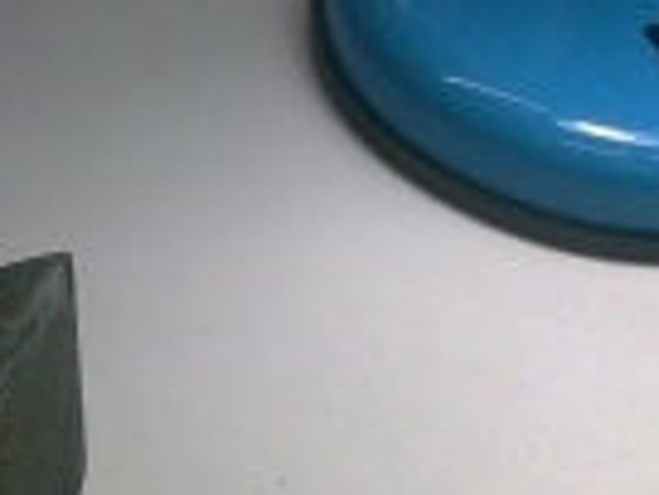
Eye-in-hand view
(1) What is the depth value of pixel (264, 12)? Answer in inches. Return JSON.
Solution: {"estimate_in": 10.6}
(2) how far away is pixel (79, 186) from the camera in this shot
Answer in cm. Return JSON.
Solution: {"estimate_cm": 21.9}
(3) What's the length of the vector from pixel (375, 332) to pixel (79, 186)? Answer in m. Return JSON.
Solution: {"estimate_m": 0.069}
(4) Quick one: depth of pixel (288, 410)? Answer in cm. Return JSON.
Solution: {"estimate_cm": 18.7}
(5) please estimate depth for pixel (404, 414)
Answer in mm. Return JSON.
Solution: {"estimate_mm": 190}
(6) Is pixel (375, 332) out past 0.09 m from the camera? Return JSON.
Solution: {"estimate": true}
